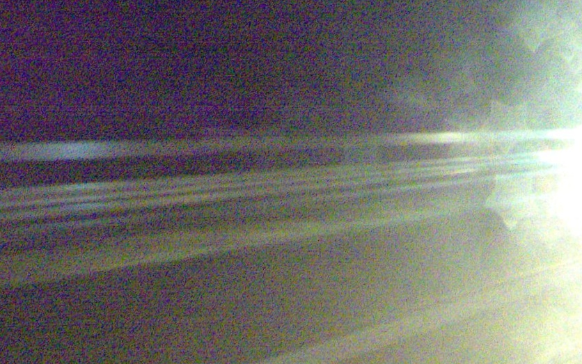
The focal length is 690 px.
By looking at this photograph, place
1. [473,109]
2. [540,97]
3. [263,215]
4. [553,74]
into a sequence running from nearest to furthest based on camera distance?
[263,215], [473,109], [540,97], [553,74]

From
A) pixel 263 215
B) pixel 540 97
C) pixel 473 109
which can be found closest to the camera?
pixel 263 215

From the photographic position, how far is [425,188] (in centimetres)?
1210

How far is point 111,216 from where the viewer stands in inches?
298

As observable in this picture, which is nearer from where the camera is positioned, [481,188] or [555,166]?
[481,188]

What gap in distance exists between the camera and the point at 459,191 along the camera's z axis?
11.7 metres

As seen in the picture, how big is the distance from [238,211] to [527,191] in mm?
5935

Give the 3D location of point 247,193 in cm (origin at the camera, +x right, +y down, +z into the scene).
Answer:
(-52, 13, 846)

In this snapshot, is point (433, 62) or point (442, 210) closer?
point (442, 210)

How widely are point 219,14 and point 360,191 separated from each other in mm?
5649

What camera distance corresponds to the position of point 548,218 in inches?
383

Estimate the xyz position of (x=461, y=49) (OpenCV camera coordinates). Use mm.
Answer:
(5286, -3907, 21033)

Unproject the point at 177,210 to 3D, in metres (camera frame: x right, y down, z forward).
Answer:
(-1.32, 0.31, 8.14)

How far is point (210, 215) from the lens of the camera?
8.67m

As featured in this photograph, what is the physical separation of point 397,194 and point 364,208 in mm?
1615

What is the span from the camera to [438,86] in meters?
17.4

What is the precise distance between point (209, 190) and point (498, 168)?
20.8 feet

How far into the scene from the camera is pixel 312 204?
33.0 ft

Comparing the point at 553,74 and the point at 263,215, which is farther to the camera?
the point at 553,74

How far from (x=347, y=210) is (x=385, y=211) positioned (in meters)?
0.52

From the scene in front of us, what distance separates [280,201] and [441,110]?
39.5 feet

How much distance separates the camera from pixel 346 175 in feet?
31.8

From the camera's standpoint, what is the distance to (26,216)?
6643 millimetres
